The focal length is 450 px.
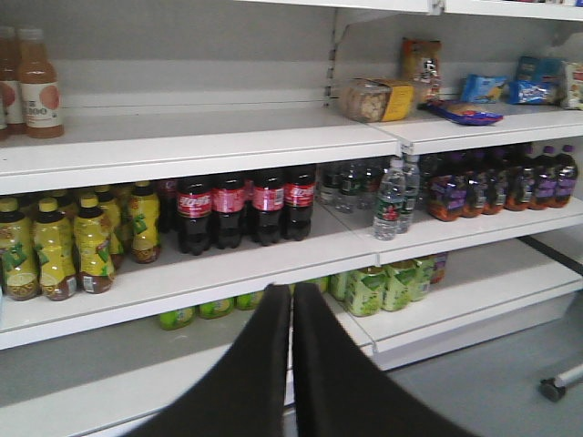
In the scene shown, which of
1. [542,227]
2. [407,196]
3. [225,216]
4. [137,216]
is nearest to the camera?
[137,216]

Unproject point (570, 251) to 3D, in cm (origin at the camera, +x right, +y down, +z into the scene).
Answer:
(112.8, 18.7, 181.3)

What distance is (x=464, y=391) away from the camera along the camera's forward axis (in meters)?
1.305

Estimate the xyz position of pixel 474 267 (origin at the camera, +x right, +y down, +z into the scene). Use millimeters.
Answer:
(651, 219, 1591)

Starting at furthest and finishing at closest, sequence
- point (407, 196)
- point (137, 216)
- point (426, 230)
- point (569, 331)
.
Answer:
point (569, 331) → point (426, 230) → point (407, 196) → point (137, 216)

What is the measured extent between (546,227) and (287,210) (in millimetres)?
834

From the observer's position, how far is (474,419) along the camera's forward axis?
1220 mm

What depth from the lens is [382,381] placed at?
0.243ft

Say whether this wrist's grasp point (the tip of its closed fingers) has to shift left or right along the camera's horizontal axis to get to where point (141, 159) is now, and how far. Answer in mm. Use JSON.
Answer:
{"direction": "left", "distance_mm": 260}

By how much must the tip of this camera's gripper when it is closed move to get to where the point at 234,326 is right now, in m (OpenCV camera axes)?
(-0.147, 0.299, 1.103)

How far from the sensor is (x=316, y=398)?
69 mm

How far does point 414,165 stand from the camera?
115.0cm

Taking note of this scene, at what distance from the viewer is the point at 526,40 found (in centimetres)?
152.0

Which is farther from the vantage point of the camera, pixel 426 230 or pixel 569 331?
pixel 569 331

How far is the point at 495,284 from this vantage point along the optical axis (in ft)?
4.948

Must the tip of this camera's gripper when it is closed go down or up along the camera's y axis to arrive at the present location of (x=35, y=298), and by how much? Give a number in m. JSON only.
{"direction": "down", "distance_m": 0.153}

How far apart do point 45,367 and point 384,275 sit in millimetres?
875

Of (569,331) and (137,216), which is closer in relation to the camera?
(137,216)

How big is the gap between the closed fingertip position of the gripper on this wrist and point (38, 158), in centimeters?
78.5

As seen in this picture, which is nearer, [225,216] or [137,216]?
[137,216]

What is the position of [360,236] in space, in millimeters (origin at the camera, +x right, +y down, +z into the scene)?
(193, 85, 1222)

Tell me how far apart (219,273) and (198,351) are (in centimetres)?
25.5

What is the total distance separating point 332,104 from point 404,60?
0.256 meters

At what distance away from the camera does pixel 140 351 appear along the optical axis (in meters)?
1.117

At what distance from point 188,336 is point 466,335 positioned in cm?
86.4

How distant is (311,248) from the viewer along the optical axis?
1.143 m

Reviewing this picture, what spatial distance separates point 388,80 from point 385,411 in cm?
119.7
